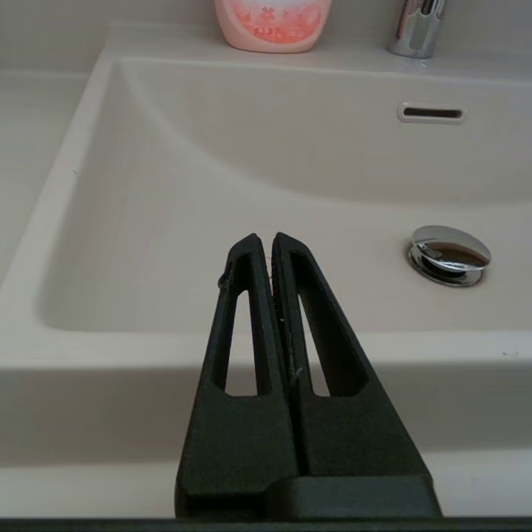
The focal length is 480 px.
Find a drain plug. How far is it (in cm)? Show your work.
Location: (449, 254)
Endpoints: (410, 240), (485, 271)
Size in the image = √((485 - 410)² + (271 - 240)²) = 81 px
Physical size ≈ 6.4 cm
Distance = focal length · physical size / size in the image = 480 · 6.4 / 81 = 37.9 cm
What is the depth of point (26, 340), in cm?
14.5
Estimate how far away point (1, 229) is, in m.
0.294
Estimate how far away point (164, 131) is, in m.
0.417
